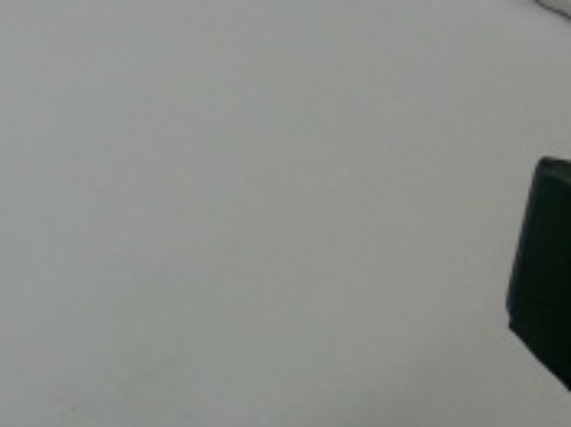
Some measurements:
Give the depth of the point at (203, 60) relative to the camera. Answer in centimetres. No need to be exact. Number only. 32
I'd like the distance from the camera to the point at (1, 27). Answer in centimetres. No need to be exact. Number only. 34
How much more remote from the camera is the point at (399, 184) than the point at (256, 425)? Answer in centimetres. No need to be exact. Number only. 8
whether the point at (230, 376) is farther from the viewer than the point at (458, 255)
Reply YES or NO. NO
Could you estimate how far the point at (432, 392) is from the camera? Answer in centimetres. No need to be exact. Number only. 20
